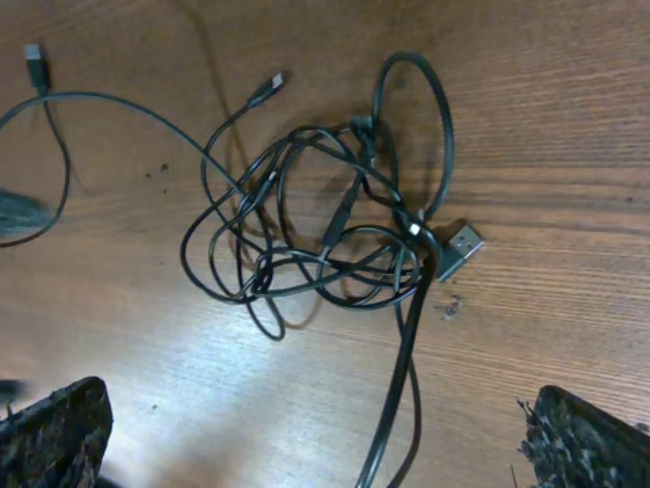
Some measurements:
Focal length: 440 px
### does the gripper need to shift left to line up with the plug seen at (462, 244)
nope

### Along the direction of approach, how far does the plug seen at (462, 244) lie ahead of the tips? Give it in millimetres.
134 millimetres

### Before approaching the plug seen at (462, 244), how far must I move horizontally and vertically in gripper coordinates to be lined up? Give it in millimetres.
right 70 millimetres, then down 23 millimetres

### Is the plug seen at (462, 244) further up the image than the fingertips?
yep

